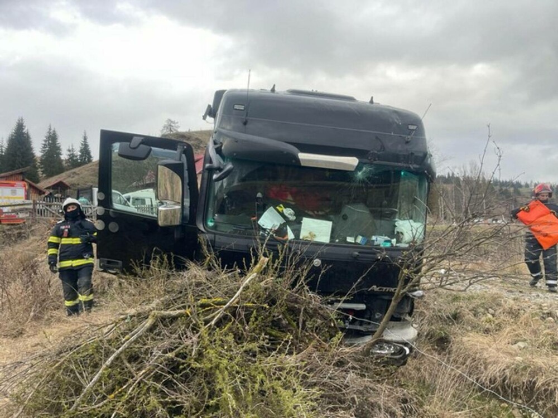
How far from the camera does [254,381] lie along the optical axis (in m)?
2.75

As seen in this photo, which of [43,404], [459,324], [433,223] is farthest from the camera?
[459,324]

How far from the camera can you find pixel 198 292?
131 inches

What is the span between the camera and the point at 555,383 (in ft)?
14.2

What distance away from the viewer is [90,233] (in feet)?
22.3

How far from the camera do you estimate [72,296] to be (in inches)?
259

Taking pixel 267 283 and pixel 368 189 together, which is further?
pixel 368 189

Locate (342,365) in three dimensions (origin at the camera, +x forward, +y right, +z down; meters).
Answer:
(3.32, 0.46, 1.14)

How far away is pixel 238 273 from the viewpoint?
360 cm

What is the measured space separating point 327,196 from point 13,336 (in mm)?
4467

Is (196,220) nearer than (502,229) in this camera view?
No

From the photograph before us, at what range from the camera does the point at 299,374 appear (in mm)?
2936

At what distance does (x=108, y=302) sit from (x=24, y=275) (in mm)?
3803

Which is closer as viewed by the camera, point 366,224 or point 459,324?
point 366,224

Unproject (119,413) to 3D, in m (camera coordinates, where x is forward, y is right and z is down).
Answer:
(2.54, -0.88, 1.13)

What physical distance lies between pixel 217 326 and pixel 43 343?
129 cm

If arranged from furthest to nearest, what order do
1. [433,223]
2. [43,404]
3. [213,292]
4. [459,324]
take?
[459,324] → [433,223] → [213,292] → [43,404]

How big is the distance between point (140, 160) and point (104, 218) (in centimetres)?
75

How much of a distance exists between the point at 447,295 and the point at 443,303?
47 centimetres

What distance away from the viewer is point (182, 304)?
3178 millimetres

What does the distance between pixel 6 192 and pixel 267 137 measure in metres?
23.8

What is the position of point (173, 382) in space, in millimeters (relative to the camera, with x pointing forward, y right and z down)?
(2770, -633, 1047)

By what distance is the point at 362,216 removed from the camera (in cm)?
438
